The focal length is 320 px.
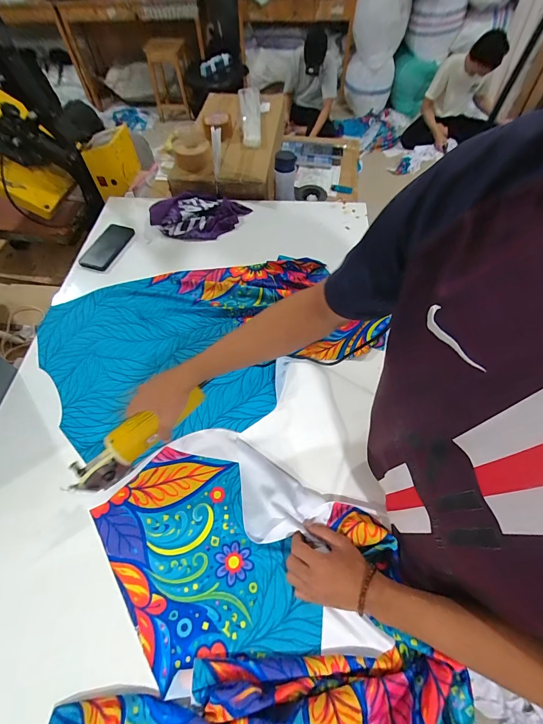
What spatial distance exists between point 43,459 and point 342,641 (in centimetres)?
58.6

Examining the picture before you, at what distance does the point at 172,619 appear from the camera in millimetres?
473

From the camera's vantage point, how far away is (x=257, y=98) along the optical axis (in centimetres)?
129.0

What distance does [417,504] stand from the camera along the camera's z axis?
38.9 cm

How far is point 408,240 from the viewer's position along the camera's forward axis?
0.271 meters

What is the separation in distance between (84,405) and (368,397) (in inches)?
22.68

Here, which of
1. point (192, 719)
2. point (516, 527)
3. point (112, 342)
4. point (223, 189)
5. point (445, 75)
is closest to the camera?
point (516, 527)

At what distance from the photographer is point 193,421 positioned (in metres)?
0.635

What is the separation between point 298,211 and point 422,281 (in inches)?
30.00

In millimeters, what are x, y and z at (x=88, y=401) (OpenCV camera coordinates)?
(-377, 81, 662)

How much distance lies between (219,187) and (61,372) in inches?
29.09

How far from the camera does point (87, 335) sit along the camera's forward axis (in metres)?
0.747

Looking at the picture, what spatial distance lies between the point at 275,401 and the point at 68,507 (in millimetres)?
405

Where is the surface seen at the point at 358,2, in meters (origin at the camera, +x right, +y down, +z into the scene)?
(0.508, -2.109, 1.905)

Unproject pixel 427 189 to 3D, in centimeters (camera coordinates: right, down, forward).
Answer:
(12.0, -13.2, 24.9)

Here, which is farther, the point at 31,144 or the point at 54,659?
the point at 31,144

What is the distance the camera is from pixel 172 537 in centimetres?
52.9

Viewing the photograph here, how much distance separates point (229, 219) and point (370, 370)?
0.592m

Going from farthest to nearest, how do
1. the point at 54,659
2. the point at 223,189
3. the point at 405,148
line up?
1. the point at 405,148
2. the point at 223,189
3. the point at 54,659

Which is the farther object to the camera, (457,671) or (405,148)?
(405,148)

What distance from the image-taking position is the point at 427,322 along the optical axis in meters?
0.277

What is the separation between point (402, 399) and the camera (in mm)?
362

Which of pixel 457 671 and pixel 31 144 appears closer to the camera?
pixel 457 671
